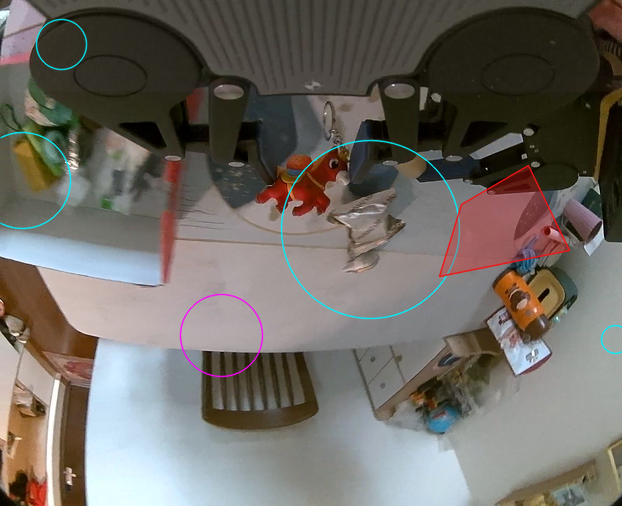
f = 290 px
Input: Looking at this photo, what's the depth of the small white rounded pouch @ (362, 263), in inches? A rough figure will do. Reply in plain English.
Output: The camera is 17 inches from the small white rounded pouch @ (362, 263).
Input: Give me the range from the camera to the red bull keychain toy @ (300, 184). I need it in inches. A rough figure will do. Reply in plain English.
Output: The red bull keychain toy @ (300, 184) sits about 5 inches away.
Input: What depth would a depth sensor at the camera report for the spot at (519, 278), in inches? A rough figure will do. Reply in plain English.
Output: Somewhere near 23 inches.
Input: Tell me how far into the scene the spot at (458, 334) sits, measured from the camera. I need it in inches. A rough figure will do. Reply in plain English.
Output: Approximately 32 inches.
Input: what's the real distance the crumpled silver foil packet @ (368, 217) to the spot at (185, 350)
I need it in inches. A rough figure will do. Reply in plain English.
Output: Looks like 46 inches.
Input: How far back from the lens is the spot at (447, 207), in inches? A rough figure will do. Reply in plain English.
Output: Its depth is about 17 inches.
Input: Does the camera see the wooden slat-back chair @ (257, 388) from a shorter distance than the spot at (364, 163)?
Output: No.
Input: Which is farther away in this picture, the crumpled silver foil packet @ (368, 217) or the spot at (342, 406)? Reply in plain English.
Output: the spot at (342, 406)
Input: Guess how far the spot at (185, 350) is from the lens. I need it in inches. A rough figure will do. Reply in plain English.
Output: Estimated at 46 inches.
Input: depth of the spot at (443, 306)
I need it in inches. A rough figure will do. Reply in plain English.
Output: It's roughly 25 inches from the lens.
